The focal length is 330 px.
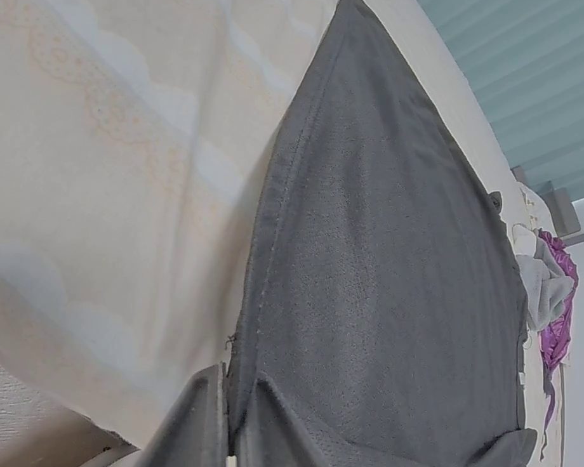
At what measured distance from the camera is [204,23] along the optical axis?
136 millimetres

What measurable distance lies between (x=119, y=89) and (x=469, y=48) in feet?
6.037

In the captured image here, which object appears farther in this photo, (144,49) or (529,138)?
(529,138)

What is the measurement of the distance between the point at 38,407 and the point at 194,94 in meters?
0.486

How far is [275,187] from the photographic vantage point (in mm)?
139

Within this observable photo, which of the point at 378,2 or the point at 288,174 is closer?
the point at 288,174

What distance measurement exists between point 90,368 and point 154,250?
4.4cm

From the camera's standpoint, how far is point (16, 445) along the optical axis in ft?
1.009

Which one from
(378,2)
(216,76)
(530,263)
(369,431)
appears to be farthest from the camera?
(530,263)

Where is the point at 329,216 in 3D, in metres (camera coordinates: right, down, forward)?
(0.019, -0.009, 0.167)

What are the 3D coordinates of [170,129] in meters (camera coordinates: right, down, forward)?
(-0.043, -0.037, 0.110)

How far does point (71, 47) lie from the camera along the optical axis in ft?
0.281

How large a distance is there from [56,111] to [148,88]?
0.036 meters

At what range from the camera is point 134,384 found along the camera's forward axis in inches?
3.76

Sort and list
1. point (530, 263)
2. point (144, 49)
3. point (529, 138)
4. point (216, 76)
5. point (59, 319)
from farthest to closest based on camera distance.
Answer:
point (529, 138)
point (530, 263)
point (216, 76)
point (144, 49)
point (59, 319)

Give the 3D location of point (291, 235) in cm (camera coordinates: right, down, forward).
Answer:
(0.0, 0.1, 14.4)

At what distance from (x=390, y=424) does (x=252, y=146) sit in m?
0.163

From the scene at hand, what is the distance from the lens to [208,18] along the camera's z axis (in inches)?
5.48

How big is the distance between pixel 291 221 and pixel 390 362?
4.03 inches

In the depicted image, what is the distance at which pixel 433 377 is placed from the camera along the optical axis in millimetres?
219

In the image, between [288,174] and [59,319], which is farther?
[288,174]

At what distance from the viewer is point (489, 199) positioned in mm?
456

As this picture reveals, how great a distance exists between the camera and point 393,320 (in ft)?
0.628
